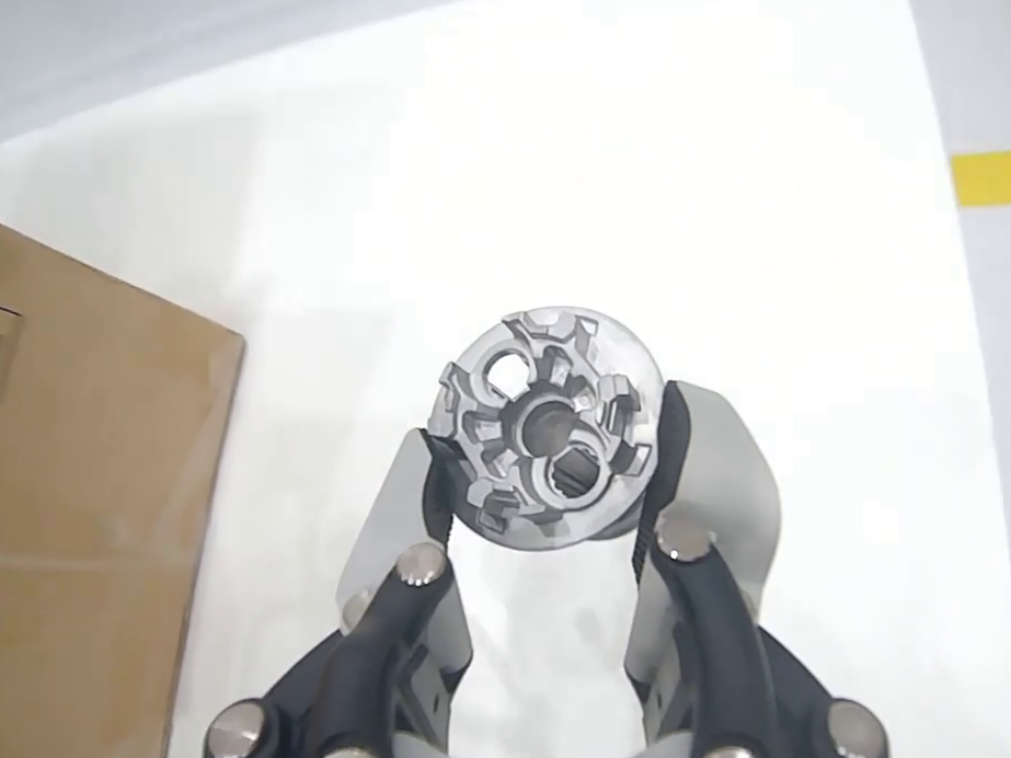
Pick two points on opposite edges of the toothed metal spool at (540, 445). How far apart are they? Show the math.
True span ≈ 5.3 cm
Edges: (530, 549), (555, 307)
Span in the image = √((555 - 530)² + (549 - 307)²) = 243 px
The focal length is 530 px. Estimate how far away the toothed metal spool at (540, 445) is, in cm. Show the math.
Distance = focal length · true span / span in the image = 530 · 5.3 / 243 = 11.6 cm
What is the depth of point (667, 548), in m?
0.085
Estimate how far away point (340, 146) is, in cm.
29.3
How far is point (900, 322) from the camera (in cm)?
21.1
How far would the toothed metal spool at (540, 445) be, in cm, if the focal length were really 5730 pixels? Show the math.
Distance = focal length · true span / span in the image = 5730 · 5.3 / 243 = 125.0 cm
